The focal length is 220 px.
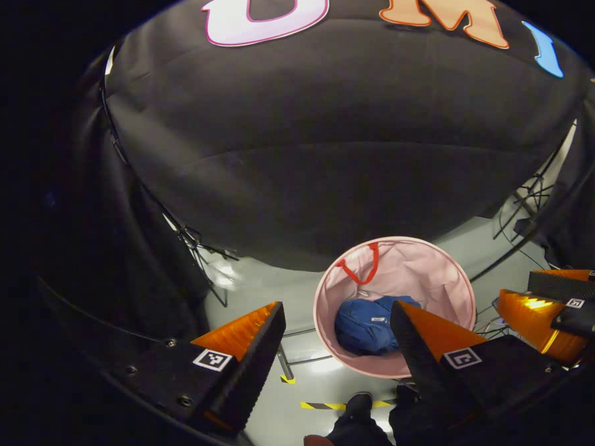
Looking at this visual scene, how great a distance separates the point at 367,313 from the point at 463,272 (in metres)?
0.348

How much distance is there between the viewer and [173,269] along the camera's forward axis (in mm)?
749

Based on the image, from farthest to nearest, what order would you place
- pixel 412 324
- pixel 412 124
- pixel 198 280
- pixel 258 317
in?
pixel 198 280 > pixel 412 124 > pixel 258 317 > pixel 412 324

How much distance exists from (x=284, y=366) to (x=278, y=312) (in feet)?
2.555

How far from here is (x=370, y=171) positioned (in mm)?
507

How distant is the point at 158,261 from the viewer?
2.206 feet

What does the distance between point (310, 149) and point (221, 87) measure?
285 mm

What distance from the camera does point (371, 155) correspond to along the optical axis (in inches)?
18.48

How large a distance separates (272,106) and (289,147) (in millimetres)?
122

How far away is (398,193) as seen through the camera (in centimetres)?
55.9

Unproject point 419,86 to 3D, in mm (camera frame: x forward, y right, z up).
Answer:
(307, 242, 339)

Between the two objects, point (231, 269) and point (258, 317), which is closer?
point (258, 317)

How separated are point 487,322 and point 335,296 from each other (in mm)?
761

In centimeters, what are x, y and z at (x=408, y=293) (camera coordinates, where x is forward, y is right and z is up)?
(58.4, 35.2, -26.8)

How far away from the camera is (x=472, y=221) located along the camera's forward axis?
0.853 meters

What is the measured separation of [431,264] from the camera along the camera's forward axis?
1.444 ft

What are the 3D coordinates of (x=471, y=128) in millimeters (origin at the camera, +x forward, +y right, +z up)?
(353, 428, 284)

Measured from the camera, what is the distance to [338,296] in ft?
1.783

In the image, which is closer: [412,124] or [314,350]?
[412,124]

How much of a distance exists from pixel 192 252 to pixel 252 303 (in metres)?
0.381

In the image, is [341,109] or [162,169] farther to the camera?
[162,169]

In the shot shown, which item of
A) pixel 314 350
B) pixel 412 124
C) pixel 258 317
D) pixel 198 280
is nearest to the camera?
pixel 258 317

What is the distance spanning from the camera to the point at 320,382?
610mm
